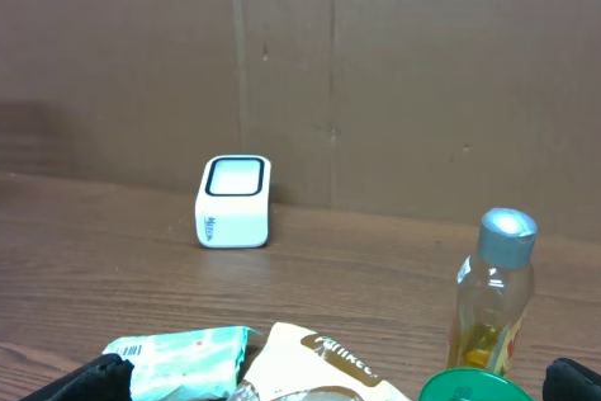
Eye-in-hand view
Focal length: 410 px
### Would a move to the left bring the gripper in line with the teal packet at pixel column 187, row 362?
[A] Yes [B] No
[A]

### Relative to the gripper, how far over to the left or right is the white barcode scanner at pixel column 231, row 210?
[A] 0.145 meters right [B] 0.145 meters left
[B]

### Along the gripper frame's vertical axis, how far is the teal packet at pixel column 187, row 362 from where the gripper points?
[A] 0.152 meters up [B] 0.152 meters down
[B]

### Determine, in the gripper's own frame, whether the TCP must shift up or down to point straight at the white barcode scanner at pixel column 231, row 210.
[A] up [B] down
[B]

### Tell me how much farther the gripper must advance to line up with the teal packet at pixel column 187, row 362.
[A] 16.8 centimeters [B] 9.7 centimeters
[A]

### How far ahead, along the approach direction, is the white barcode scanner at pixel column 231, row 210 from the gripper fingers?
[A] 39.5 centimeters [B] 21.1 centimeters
[A]

